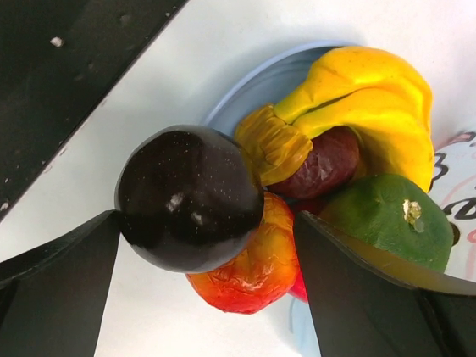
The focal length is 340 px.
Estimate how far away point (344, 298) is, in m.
0.096
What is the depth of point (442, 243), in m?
0.165
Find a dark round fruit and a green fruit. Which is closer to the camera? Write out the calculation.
Dark round fruit: at (189, 195), depth ≈ 11.7 cm
Green fruit: at (384, 210), depth ≈ 16.2 cm
Comparison: 11.7 < 16.2
Answer: dark round fruit
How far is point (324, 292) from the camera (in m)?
0.112
